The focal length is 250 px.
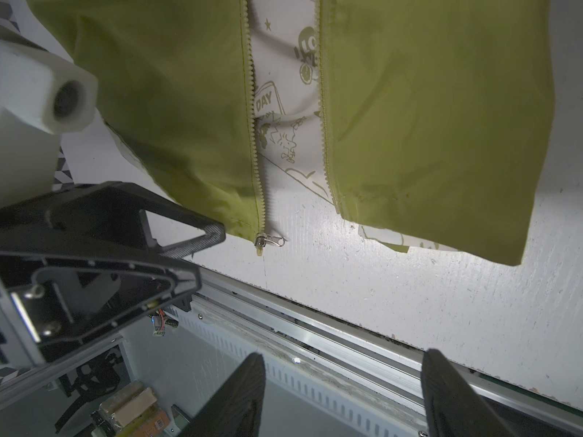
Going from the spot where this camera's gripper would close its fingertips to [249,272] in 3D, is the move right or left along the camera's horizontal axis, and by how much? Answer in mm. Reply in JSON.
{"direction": "left", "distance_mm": 65}

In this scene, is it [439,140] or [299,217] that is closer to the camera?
[439,140]

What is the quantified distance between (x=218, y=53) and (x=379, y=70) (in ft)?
0.476

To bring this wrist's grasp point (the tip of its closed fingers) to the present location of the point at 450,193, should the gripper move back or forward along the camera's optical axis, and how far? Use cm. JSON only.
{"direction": "forward", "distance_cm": 5.1}

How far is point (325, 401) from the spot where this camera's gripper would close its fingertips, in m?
0.260

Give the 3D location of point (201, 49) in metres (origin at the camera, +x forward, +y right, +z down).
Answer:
(0.228, -0.074, -0.135)

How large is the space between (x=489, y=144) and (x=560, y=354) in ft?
0.460

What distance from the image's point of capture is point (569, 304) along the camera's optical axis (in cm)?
12.6

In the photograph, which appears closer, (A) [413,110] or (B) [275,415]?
(A) [413,110]

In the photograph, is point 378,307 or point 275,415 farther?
point 275,415

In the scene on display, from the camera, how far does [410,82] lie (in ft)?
0.451

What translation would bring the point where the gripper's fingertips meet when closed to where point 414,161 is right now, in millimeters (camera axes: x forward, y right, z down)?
(56, 66, -88)

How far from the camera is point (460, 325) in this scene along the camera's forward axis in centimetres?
17.2

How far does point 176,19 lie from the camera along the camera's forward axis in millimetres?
231

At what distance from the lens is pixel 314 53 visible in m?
0.178

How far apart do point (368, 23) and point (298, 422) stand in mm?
433

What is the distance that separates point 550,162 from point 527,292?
0.080 meters

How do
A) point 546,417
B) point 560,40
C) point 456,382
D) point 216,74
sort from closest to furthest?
1. point 456,382
2. point 560,40
3. point 546,417
4. point 216,74

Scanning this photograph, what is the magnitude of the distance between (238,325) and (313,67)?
1.101ft

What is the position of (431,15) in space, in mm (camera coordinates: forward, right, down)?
(123, 75, -102)

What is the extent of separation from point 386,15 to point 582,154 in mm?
129

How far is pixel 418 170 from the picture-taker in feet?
0.489

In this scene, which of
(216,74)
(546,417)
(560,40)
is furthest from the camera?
(216,74)

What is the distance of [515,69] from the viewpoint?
11.2 cm

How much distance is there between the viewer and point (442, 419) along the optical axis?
0.212ft

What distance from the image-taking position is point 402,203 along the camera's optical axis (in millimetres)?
164

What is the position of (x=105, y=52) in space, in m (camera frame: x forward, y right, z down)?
(0.285, -0.184, -0.157)
